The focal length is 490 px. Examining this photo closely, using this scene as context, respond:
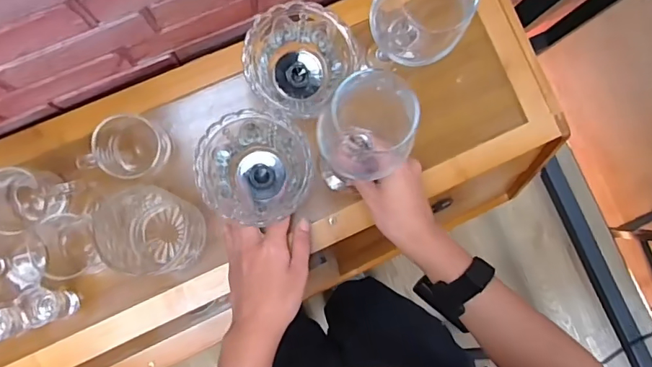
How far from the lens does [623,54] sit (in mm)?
1451

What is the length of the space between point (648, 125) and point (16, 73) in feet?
5.445

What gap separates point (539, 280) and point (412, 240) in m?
1.104

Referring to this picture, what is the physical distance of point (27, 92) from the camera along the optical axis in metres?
0.453

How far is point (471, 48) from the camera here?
1.756 feet

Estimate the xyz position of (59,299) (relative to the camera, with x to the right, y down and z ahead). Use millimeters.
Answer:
(-246, 107, 465)

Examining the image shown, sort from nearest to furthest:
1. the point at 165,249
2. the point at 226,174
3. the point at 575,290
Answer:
1. the point at 226,174
2. the point at 165,249
3. the point at 575,290

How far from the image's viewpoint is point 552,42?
45.38 inches

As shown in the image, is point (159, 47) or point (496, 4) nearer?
point (159, 47)

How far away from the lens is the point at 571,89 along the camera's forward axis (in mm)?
1624

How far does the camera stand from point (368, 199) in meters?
0.453

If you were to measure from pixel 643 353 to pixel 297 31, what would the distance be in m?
1.178

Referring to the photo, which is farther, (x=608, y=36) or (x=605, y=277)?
(x=608, y=36)

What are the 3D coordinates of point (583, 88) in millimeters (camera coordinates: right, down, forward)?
(848, -314, 1595)

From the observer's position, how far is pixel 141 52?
472 mm

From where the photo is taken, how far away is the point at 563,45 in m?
1.560

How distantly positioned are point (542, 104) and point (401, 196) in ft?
0.702

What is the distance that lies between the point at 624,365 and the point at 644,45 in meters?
0.902

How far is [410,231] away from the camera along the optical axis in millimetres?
441

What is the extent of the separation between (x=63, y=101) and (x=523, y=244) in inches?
48.62

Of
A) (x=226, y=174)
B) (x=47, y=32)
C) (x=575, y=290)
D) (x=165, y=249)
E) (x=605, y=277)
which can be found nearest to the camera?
(x=47, y=32)

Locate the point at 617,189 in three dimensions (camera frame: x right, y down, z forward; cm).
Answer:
(100.0, 2.2, 165.2)

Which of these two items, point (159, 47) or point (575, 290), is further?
point (575, 290)
